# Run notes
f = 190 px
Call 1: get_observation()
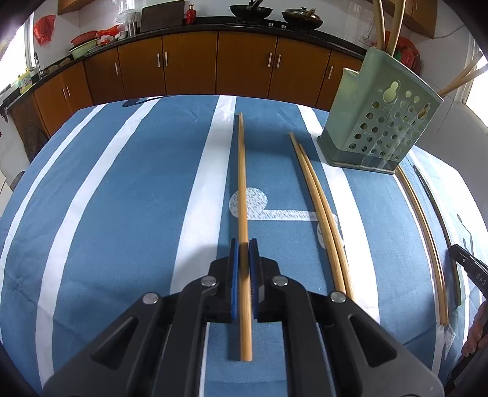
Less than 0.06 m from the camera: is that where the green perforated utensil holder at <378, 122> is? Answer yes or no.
no
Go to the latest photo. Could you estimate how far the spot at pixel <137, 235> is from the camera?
about 0.124 m
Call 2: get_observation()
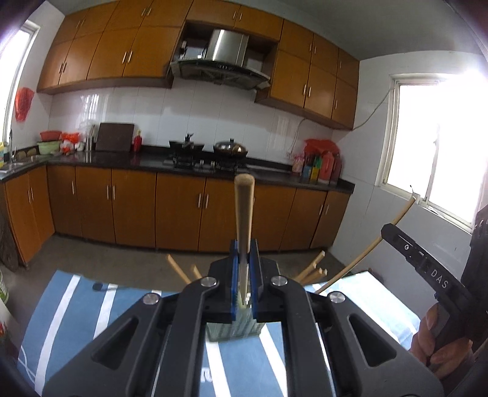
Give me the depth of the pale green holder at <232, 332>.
about 0.323 m
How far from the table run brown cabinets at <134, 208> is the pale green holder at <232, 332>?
about 1.268 m
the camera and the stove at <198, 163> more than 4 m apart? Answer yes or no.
no
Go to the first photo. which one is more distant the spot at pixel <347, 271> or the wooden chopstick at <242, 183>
the wooden chopstick at <242, 183>
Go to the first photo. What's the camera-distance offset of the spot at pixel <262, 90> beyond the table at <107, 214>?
about 1.015 m
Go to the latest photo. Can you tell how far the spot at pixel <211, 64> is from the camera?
about 1.165 m
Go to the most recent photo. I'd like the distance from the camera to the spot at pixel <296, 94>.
about 1.500 m
